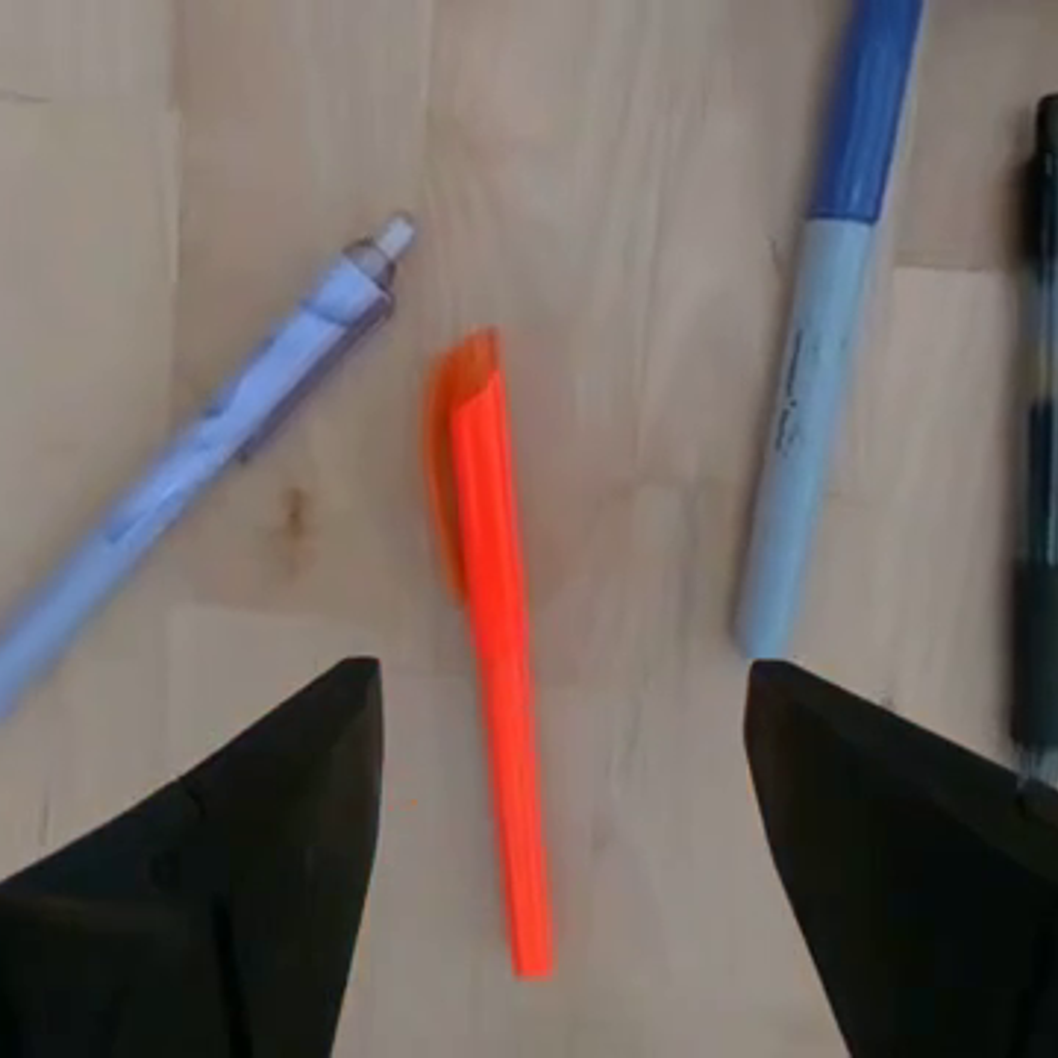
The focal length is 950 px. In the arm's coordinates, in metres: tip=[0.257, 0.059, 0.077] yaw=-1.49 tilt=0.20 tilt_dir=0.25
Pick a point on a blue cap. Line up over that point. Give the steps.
Blue cap: pixel (868, 119)
Spot straight below the gripper: (534, 554)
Error right in the picture ≈ 0.061 m
Error up in the picture ≈ 0.084 m
Picture right, in the arm's axes = (cos(yaw), sin(yaw)) = (cos(-1.49), sin(-1.49)) = (0.081, -0.997)
Picture up, in the arm's axes = (-sin(yaw), cos(yaw)) = (0.997, 0.081)
Move = error right * picture right + error up * picture up = 0.061 * (0.081, -0.997) + 0.084 * (0.997, 0.081) = (0.089, -0.054) m
Target = tip + move = (0.257, 0.059) + (0.089, -0.054) = (0.346, 0.005) m
Distance to move = sqrt(0.089^2 + (-0.054)^2) = 0.104 m
Lined up already (within 0.02 m)? 0.104 >= 0.02, so no
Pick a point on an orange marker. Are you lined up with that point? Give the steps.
Orange marker: pixel (492, 677)
Spot straight below the gripper: (534, 554)
Error right in the picture ≈ -0.008 m
Error up in the picture ≈ -0.025 m
Picture right, in the arm's axes = (cos(yaw), sin(yaw)) = (cos(-1.49), sin(-1.49)) = (0.081, -0.997)
Picture up, in the arm's axes = (-sin(yaw), cos(yaw)) = (0.997, 0.081)
Move = error right * picture right + error up * picture up = -0.008 * (0.081, -0.997) + (-0.025) * (0.997, 0.081) = (-0.026, 0.006) m
Target = tip + move = (0.257, 0.059) + (-0.026, 0.006) = (0.231, 0.065) m
Distance to move = sqrt((-0.026)^2 + 0.006^2) = 0.027 m
Lined up (within 0.02 m)? 0.027 >= 0.02, so no
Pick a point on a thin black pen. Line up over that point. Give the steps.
Thin black pen: pixel (1044, 415)
Spot straight below the gripper: (534, 554)
Error right in the picture ≈ 0.103 m
Error up in the picture ≈ 0.029 m
Picture right, in the arm's axes = (cos(yaw), sin(yaw)) = (cos(-1.49), sin(-1.49)) = (0.081, -0.997)
Picture up, in the arm's axes = (-sin(yaw), cos(yaw)) = (0.997, 0.081)
Move = error right * picture right + error up * picture up = 0.103 * (0.081, -0.997) + 0.029 * (0.997, 0.081) = (0.037, -0.100) m
Target = tip + move = (0.257, 0.059) + (0.037, -0.100) = (0.294, -0.041) m
Distance to move = sqrt(0.037^2 + (-0.100)^2) = 0.107 m
Lined up already (within 0.02 m)? 0.107 >= 0.02, so no
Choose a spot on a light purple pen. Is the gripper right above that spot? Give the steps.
Light purple pen: pixel (174, 486)
Spot straight below the gripper: (534, 554)
Error right in the picture ≈ -0.071 m
Error up in the picture ≈ 0.015 m
Picture right, in the arm's axes = (cos(yaw), sin(yaw)) = (cos(-1.49), sin(-1.49)) = (0.081, -0.997)
Picture up, in the arm's axes = (-sin(yaw), cos(yaw)) = (0.997, 0.081)
Move = error right * picture right + error up * picture up = -0.071 * (0.081, -0.997) + 0.015 * (0.997, 0.081) = (0.009, 0.072) m
Target = tip + move = (0.257, 0.059) + (0.009, 0.072) = (0.266, 0.131) m
Distance to move = sqrt(0.009^2 + 0.072^2) = 0.073 m
Lined up (within 0.02 m)? 0.073 >= 0.02, so no
